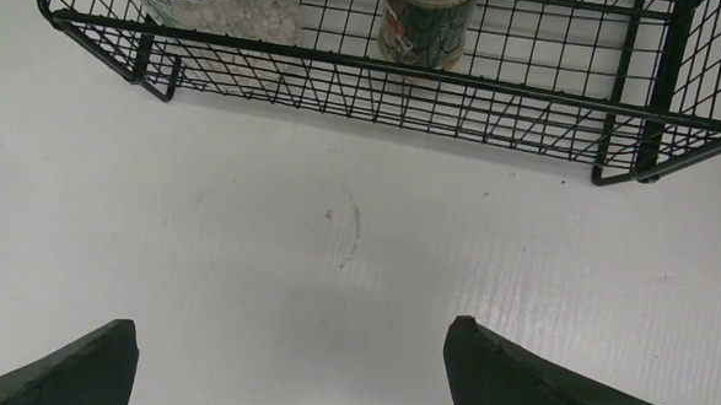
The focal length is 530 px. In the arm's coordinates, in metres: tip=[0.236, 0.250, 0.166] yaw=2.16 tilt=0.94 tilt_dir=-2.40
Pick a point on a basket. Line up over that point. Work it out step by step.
Basket: pixel (629, 70)
Where the gripper would land: (349, 310)
Error right in the picture ≈ 0.147 m
Error up in the picture ≈ 0.124 m
Picture right, in the arm's axes = (cos(yaw), sin(yaw)) = (cos(2.16), sin(2.16)) = (-0.556, 0.831)
Picture up, in the arm's axes = (-sin(yaw), cos(yaw)) = (-0.831, -0.556)
Move = error right × picture right + error up × picture up = 0.147 × (-0.556, 0.831) + 0.124 × (-0.831, -0.556) = (-0.185, 0.053) m
Goal = tip + move = (0.236, 0.250) + (-0.185, 0.053) = (0.051, 0.303) m
Length of the move = √((-0.185)² + 0.053²) = 0.192 m
Lined up already (within 0.02 m)? 0.192 ≥ 0.02, so no
